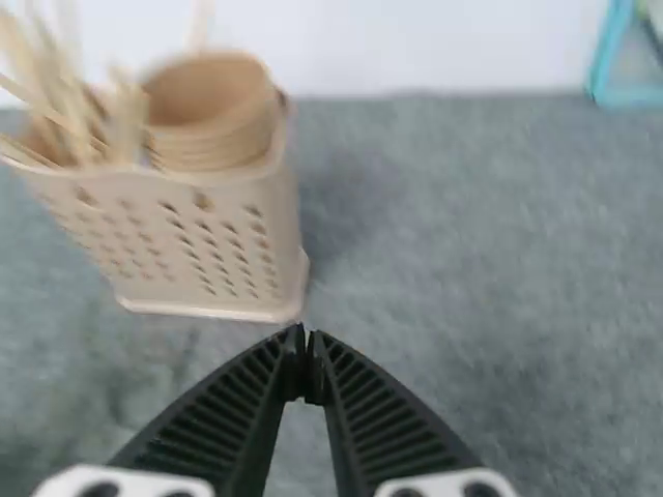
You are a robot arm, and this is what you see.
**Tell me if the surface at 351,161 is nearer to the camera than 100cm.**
Yes

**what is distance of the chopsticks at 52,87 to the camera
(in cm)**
Approx. 22.7cm

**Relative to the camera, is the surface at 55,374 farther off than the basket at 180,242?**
Yes

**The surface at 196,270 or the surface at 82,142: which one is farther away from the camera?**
The surface at 196,270

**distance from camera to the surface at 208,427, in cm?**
Approx. 8.8cm

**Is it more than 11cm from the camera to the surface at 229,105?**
Yes

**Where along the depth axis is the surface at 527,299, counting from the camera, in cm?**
Approx. 33.2cm

